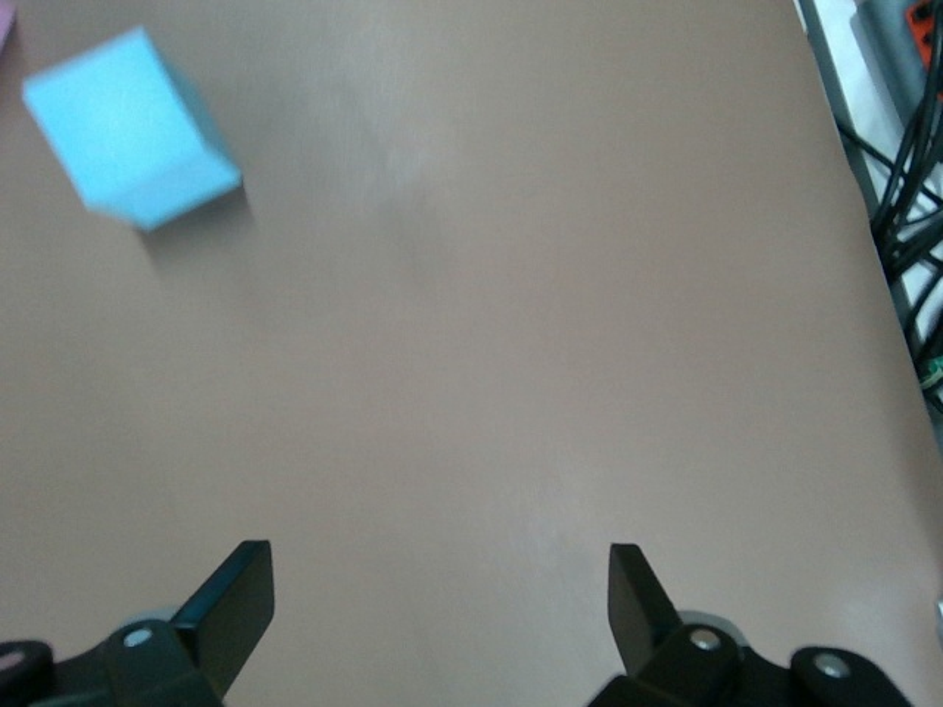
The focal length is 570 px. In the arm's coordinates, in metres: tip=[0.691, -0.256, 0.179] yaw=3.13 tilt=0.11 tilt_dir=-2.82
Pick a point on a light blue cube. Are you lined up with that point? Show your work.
Light blue cube: at (128, 128)
Where the gripper would land: (429, 447)
Error right in the image ~ -0.137 m
Error up in the image ~ 0.166 m
Image right, in the arm's axes = (cos(yaw), sin(yaw)) = (cos(3.13), sin(3.13)) = (-1.000, 0.012)
Image up, in the arm's axes = (-sin(yaw), cos(yaw)) = (-0.012, -1.000)
Move = error right * image right + error up * image up = -0.137 * (-1.000, 0.012) + 0.166 * (-0.012, -1.000) = (0.135, -0.168) m
New position = tip + move = (0.691, -0.256) + (0.135, -0.168) = (0.826, -0.424) m
Distance to move = sqrt(0.135**2 + (-0.168)**2) = 0.216 m
Lined up (within 0.02 m)? 0.216 >= 0.02, so no
